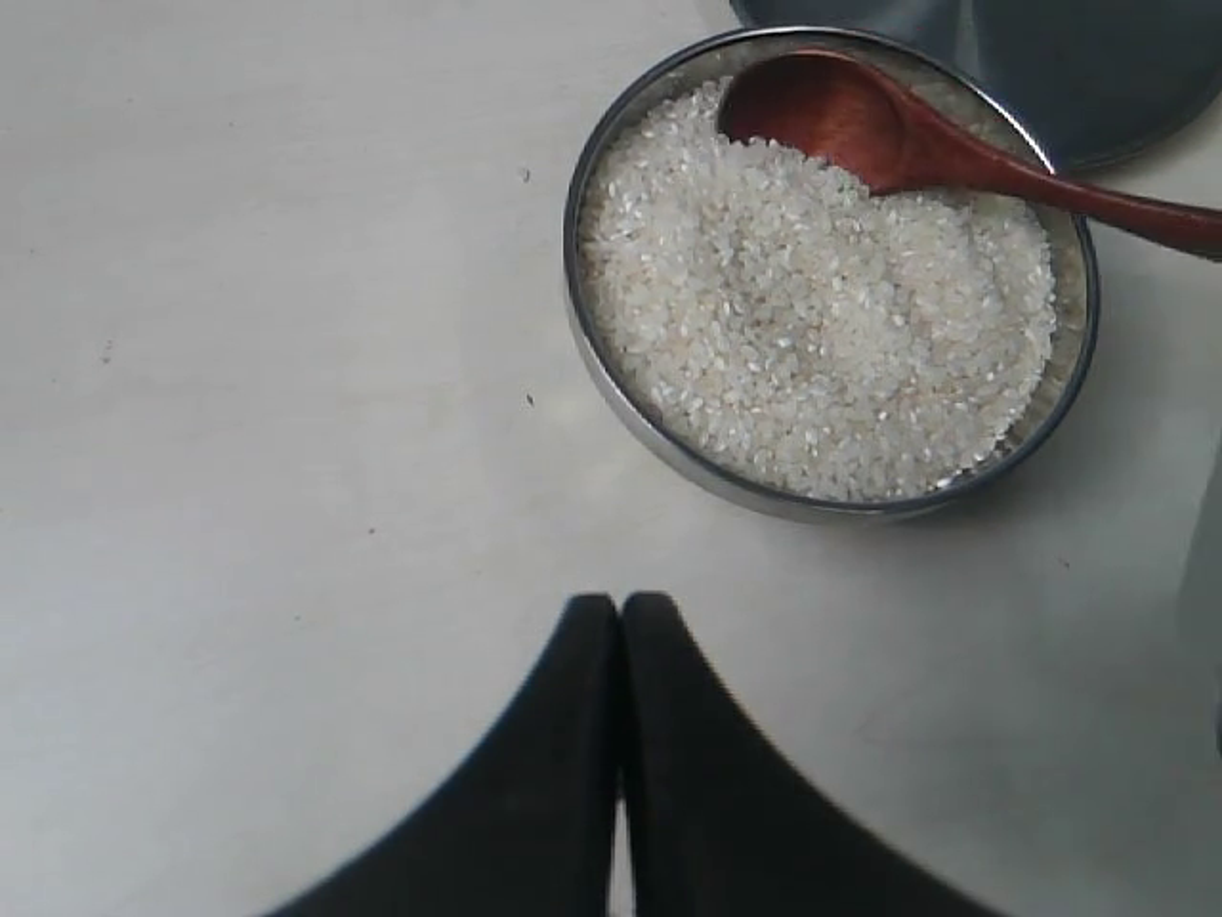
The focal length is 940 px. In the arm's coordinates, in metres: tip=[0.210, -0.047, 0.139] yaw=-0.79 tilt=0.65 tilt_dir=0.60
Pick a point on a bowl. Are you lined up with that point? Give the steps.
Bowl: pixel (575, 249)
Spot straight below the gripper: (538, 678)
Error right in the picture ≈ 0.003 m
Error up in the picture ≈ 0.101 m
Picture right, in the arm's axes = (cos(yaw), sin(yaw)) = (cos(-0.79), sin(-0.79)) = (0.704, -0.710)
Picture up, in the arm's axes = (-sin(yaw), cos(yaw)) = (0.710, 0.704)
Move = error right × picture right + error up × picture up = 0.003 × (0.704, -0.710) + 0.101 × (0.710, 0.704) = (0.074, 0.069) m
Goal = tip + move = (0.210, -0.047) + (0.074, 0.069) = (0.284, 0.022) m
Length of the move = √(0.074² + 0.069²) = 0.101 m
Lined up (within 0.02 m)? 0.101 ≥ 0.02, so no
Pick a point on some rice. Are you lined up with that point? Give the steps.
Rice: pixel (821, 327)
Spot straight below the gripper: (538, 678)
Error right in the picture ≈ 0.067 m
Error up in the picture ≈ 0.087 m
Picture right, in the arm's axes = (cos(yaw), sin(yaw)) = (cos(-0.79), sin(-0.79)) = (0.704, -0.710)
Picture up, in the arm's axes = (-sin(yaw), cos(yaw)) = (0.710, 0.704)
Move = error right × picture right + error up × picture up = 0.067 × (0.704, -0.710) + 0.087 × (0.710, 0.704) = (0.109, 0.014) m
Goal = tip + move = (0.210, -0.047) + (0.109, 0.014) = (0.319, -0.033) m
Length of the move = √(0.109² + 0.014²) = 0.110 m
Lined up (within 0.02 m)? 0.110 ≥ 0.02, so no
